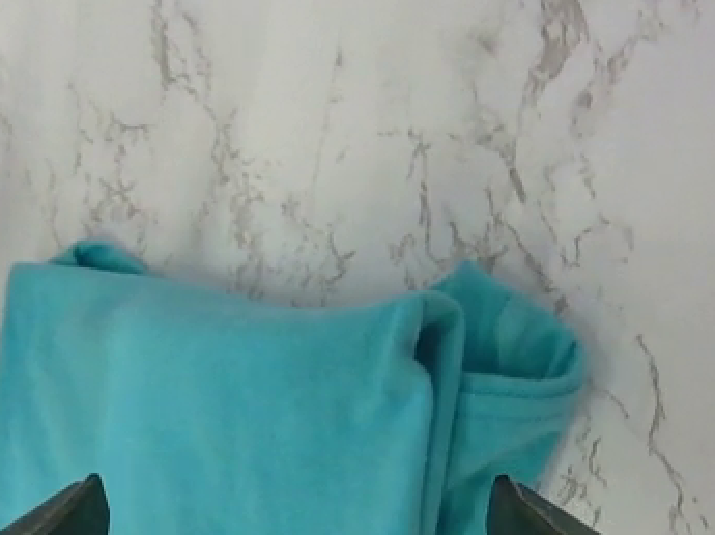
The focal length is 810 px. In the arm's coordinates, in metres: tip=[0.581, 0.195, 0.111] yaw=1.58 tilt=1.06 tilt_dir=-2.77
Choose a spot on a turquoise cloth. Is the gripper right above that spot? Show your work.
Turquoise cloth: at (297, 463)
Spot straight below the gripper: (439, 493)
Offset right in the picture ≈ -0.039 m
Offset up in the picture ≈ 0.008 m
Picture right, in the arm's axes = (cos(yaw), sin(yaw)) = (cos(1.58), sin(1.58)) = (-0.009, 1.000)
Picture up, in the arm's axes = (-sin(yaw), cos(yaw)) = (-1.000, -0.009)
Move = offset right * picture right + offset up * picture up = -0.039 * (-0.009, 1.000) + 0.008 * (-1.000, -0.009) = (-0.008, -0.039) m
New position = tip + move = (0.581, 0.195) + (-0.008, -0.039) = (0.573, 0.156) m
Length of the move = sqrt((-0.008)^2 + (-0.039)^2) = 0.040 m
Lined up (within 0.02 m)? 0.040 >= 0.02, so no
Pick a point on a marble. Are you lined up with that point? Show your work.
Marble: at (674, 108)
Spot straight below the gripper: (439, 493)
Offset right in the picture ≈ 0.057 m
Offset up in the picture ≈ 0.097 m
Picture right, in the arm's axes = (cos(yaw), sin(yaw)) = (cos(1.58), sin(1.58)) = (-0.009, 1.000)
Picture up, in the arm's axes = (-sin(yaw), cos(yaw)) = (-1.000, -0.009)
Move = offset right * picture right + offset up * picture up = 0.057 * (-0.009, 1.000) + 0.097 * (-1.000, -0.009) = (-0.098, 0.056) m
New position = tip + move = (0.581, 0.195) + (-0.098, 0.056) = (0.483, 0.251) m
Length of the move = sqrt((-0.098)^2 + 0.056^2) = 0.113 m
Lined up (within 0.02 m)? 0.113 >= 0.02, so no
